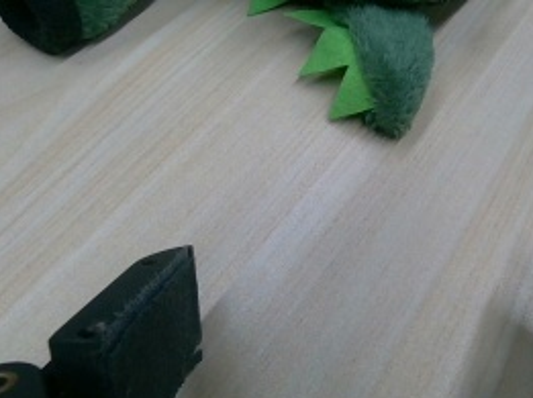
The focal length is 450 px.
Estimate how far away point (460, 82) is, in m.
0.144
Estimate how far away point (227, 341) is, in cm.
10.4
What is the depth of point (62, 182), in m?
0.124
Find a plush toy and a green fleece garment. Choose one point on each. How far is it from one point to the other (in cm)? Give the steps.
Plush toy: at (372, 45), depth ≈ 12.6 cm
Green fleece garment: at (58, 25), depth ≈ 14.1 cm
Gap in the image plane ≈ 10.0 cm
Depth gap = 14.1 − 12.6 = 1.5 cm
Straight-line distance = √(gap in the image plane² + depth gap²) = √(10.0² + 1.5²) = 10.1 cm
